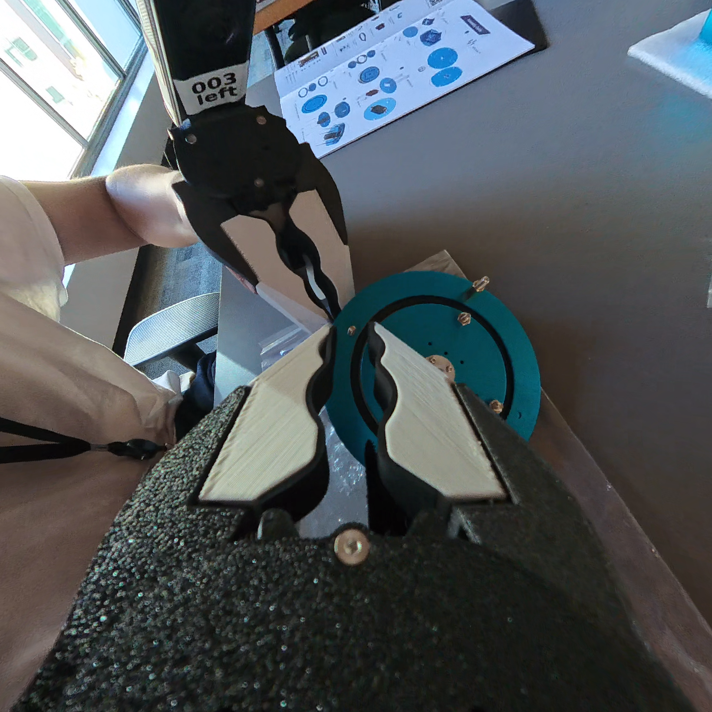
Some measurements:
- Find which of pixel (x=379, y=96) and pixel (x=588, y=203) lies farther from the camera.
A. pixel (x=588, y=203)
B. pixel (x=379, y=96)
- B
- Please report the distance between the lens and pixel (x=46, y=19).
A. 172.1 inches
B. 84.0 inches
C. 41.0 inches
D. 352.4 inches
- B
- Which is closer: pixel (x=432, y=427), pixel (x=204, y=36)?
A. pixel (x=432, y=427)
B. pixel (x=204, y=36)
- A
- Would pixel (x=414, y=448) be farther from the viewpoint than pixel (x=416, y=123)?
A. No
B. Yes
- A
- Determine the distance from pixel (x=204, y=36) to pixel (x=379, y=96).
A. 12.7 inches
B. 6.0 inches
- A
